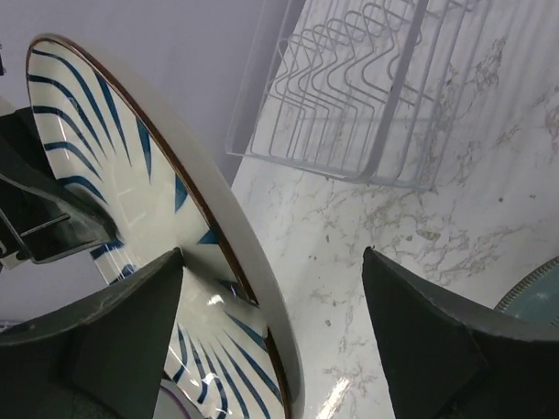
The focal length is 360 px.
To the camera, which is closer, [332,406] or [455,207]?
[455,207]

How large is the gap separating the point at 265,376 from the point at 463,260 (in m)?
0.239

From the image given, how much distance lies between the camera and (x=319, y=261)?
0.472m

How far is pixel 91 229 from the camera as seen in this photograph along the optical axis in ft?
0.687

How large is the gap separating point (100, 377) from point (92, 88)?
109 mm

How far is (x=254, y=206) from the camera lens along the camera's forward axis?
66.3cm

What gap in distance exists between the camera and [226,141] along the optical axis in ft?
2.553

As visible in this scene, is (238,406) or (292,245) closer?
(238,406)

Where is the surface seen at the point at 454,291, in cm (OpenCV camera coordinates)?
(15.1, 7.0, 30.9)

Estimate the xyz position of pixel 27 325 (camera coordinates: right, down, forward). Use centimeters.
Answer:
(-5.3, 2.4, 7.4)

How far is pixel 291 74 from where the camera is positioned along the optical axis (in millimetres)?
629

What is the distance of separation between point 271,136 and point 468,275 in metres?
0.433

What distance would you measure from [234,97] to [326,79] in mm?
264

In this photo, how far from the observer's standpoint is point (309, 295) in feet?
1.558

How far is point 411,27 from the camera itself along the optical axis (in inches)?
15.67

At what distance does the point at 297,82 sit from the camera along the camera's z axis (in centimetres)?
60.7

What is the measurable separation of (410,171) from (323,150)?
160mm

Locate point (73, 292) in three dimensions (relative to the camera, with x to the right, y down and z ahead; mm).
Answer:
(-459, 186, 790)

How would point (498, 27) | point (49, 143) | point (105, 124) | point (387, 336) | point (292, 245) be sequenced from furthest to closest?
1. point (292, 245)
2. point (498, 27)
3. point (49, 143)
4. point (105, 124)
5. point (387, 336)

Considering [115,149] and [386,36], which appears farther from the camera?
[386,36]

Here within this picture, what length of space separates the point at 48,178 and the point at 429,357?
231mm

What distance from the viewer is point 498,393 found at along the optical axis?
0.061 meters

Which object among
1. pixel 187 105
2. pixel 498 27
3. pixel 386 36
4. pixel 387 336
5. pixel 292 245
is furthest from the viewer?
pixel 187 105
